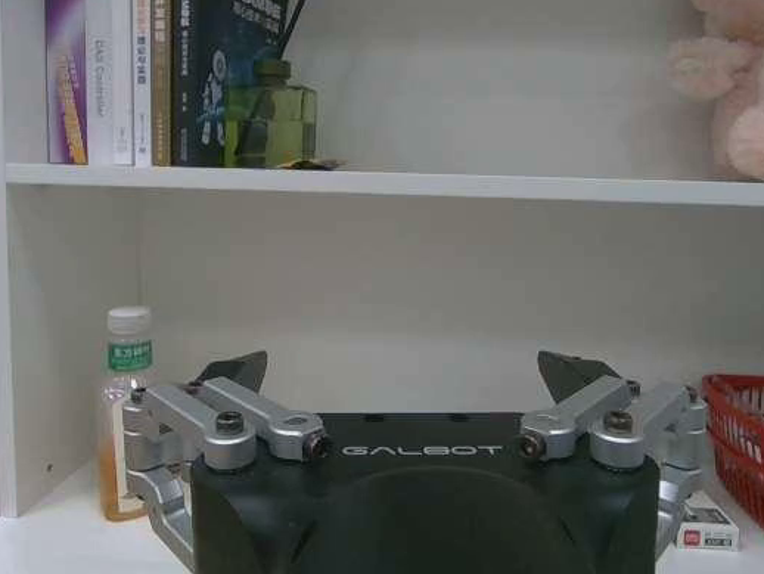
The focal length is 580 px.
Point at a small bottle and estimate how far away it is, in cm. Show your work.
Pixel: (127, 323)
Edge pixels: (119, 520), (127, 308)
Size in pixels = √((127 − 119)² + (520 − 308)²) = 212 px
Real size ≈ 20.6 cm
Depth = focal length × real size ÷ size in pixels = 580 × 20.6 ÷ 212 = 56.4 cm
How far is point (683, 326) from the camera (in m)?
0.71
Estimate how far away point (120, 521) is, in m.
0.56
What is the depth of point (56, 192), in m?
0.60
